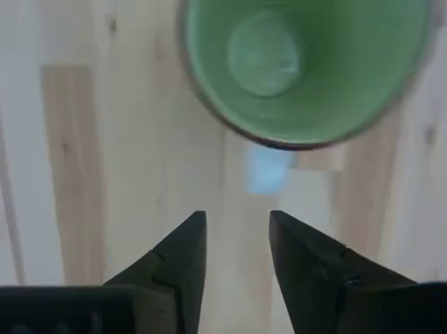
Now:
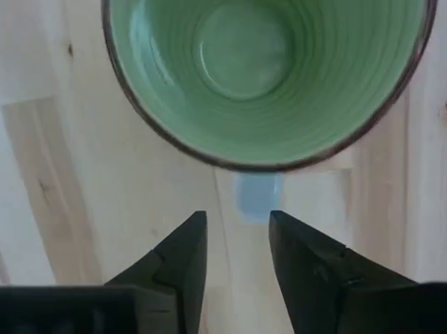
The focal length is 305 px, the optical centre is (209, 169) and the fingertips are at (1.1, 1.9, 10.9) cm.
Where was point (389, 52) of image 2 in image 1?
[389, 70]
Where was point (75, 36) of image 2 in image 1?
[120, 13]
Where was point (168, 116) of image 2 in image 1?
[212, 95]
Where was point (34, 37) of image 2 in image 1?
[82, 9]
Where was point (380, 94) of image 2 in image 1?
[379, 103]
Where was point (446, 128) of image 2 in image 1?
[427, 149]
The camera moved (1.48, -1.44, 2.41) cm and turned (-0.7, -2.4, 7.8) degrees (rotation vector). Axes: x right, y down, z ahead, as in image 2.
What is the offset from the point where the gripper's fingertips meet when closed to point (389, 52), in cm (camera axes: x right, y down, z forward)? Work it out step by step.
In image 1: (389, 70)
Lens distortion: small
Without the rotation = (389, 70) rotated by (0.7, 2.4, -7.8) degrees = (392, 38)
Parallax in y = 38 - 52 = -14 px
Pixels from centre = 38 - 169 = -131 px
Depth = (focal length · move down - pixels from centre · move ahead) / parallax = (305 · (-1.44) - (-131) · 2.41) / (-14) = (-439.2 - (-315.71)) / (-14) = -123.49 / (-14) = 8.8 cm
Right of the camera = (x - centre x) · depth / focal length = (389 - 209) · 8.8 / 305 = 5.2 cm
Down from the camera = (y - centre y) · depth / focal length = (52 - 169) · 8.8 / 305 = -3.4 cm
Offset = (right, down, depth) - fingertips = (5.2, -3.4, 8.8) - (1.1, 1.9, 10.9) = (4.1, -5.3, -2.1) cm
Is that point where the fingertips would close? no
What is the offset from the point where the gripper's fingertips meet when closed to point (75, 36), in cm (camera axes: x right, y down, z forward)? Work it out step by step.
In image 1: (120, 13)
Lens distortion: small
Without the rotation = (120, 13) rotated by (0.7, 2.4, -7.8) degrees = (113, 23)
Parallax in x = 113 - 75 = 38 px
Pixels from centre = 113 - 209 = -96 px
Depth = (focal length · move right - pixels from centre · move ahead) / parallax = (305 · 1.48 - (-96) · 2.41) / 38 = (451.4 - (-231.36)) / 38 = 682.76 / 38 = 18.0 cm
Right of the camera = (x - centre x) · depth / focal length = (75 - 209) · 18.0 / 305 = -7.9 cm
Down from the camera = (y - centre y) · depth / focal length = (36 - 169) · 18.0 / 305 = -7.8 cm
Offset = (right, down, depth) - fingertips = (-7.9, -7.8, 18.0) - (1.1, 1.9, 10.9) = (-9.0, -9.7, 7.1) cm
Is that point where the fingertips would close? no
